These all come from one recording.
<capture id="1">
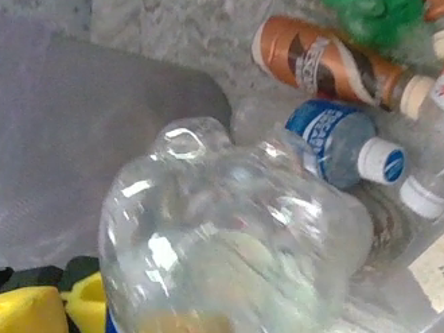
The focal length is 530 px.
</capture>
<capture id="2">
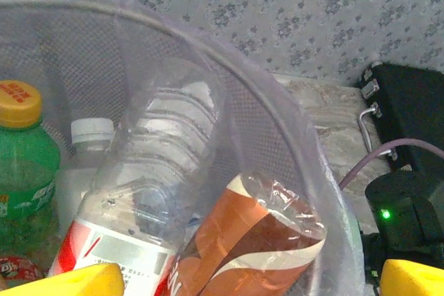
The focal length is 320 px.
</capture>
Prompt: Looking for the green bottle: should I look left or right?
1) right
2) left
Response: 2)

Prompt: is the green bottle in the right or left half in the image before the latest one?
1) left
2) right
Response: 2)

